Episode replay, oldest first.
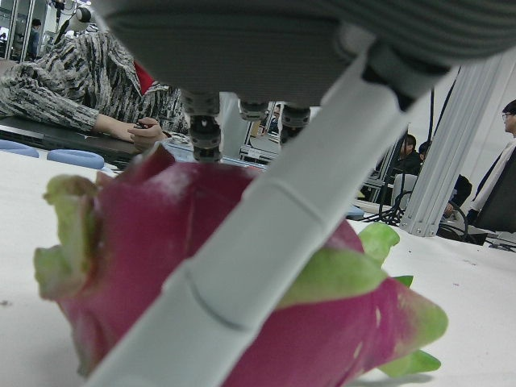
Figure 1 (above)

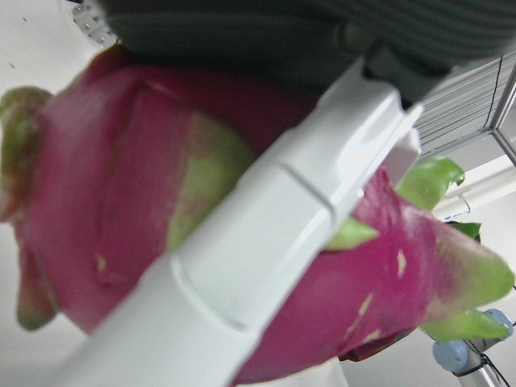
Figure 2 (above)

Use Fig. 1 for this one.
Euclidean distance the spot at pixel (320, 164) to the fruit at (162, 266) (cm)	5.4
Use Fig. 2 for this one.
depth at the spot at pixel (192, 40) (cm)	8.6
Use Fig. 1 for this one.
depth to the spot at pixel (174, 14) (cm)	7.6
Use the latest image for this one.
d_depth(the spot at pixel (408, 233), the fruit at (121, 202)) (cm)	2.7
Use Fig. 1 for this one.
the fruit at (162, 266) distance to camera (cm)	9.7
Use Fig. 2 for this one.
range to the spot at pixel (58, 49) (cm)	51.9
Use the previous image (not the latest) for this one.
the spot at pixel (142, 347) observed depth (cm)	6.3
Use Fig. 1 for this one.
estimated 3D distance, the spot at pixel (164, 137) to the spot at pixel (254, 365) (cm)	93.3
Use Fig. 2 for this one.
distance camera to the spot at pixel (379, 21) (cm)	6.7
